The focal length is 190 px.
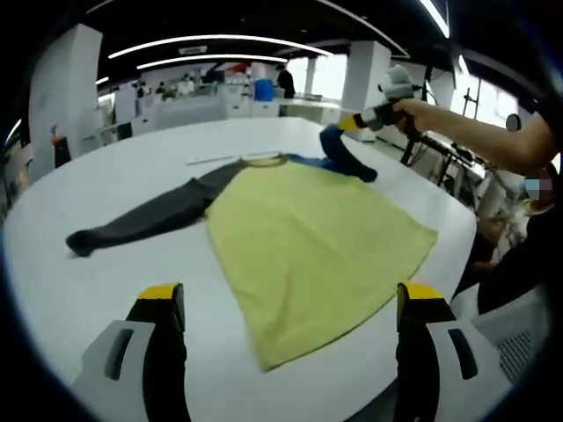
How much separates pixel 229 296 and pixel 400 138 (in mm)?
5020

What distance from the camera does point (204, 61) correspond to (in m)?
4.145

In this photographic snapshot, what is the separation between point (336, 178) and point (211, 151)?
0.376 m

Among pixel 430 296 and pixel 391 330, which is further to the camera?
pixel 391 330

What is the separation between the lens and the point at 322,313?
17.4 centimetres

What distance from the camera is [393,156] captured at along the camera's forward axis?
11.236 feet

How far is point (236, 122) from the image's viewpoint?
0.899 metres

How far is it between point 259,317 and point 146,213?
265mm

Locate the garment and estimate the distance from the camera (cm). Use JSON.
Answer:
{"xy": [308, 229], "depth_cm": 28.3}

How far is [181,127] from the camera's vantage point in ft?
2.700

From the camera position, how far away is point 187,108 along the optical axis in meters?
0.862

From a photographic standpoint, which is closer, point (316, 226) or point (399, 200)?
point (316, 226)

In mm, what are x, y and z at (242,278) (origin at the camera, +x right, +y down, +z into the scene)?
(-54, 82, 201)

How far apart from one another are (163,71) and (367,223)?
6.761 meters

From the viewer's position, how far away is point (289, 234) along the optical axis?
0.269m

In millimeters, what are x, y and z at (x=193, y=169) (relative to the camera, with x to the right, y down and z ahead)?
(-241, -95, 417)

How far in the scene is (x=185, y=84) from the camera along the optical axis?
4.149 meters

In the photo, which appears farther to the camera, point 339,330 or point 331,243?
point 331,243

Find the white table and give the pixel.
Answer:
(106,185)
